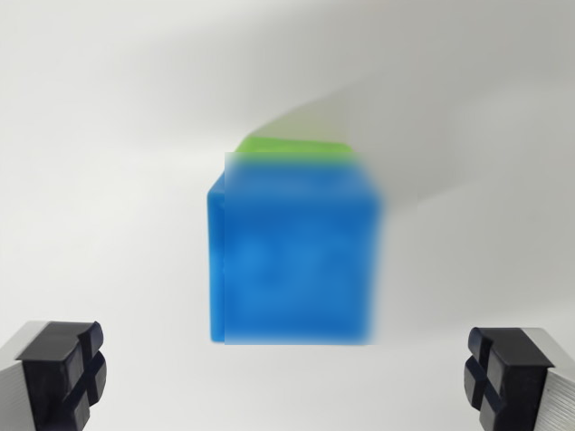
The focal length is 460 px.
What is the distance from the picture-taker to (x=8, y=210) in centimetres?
25.3

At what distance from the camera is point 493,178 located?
0.24 metres

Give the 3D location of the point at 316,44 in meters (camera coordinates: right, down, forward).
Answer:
(0.014, -0.083, 0.224)

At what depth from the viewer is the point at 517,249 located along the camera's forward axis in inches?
9.92

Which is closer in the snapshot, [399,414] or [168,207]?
[168,207]

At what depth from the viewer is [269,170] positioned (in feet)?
0.60

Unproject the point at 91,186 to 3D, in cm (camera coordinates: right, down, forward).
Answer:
(-10.4, -1.6, 24.8)

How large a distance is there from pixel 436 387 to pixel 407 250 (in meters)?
0.09

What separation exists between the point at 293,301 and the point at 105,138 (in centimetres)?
14.5

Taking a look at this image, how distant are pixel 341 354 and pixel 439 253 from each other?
0.274ft

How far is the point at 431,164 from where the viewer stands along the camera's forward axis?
23.9 centimetres

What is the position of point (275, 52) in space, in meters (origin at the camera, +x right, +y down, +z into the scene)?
(-0.006, -0.080, 0.225)

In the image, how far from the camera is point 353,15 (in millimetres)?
220

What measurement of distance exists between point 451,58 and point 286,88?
82 mm

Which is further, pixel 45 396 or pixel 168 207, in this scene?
pixel 168 207

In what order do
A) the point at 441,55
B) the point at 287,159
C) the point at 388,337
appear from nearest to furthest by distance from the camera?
the point at 287,159, the point at 441,55, the point at 388,337

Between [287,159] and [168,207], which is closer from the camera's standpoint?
[287,159]

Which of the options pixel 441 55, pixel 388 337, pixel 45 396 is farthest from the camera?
pixel 388 337

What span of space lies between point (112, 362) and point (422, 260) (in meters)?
0.19

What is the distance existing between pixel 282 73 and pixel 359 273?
0.12 metres

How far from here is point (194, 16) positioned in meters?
0.22

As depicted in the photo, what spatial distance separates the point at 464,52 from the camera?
0.732 feet

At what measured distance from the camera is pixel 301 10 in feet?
0.72
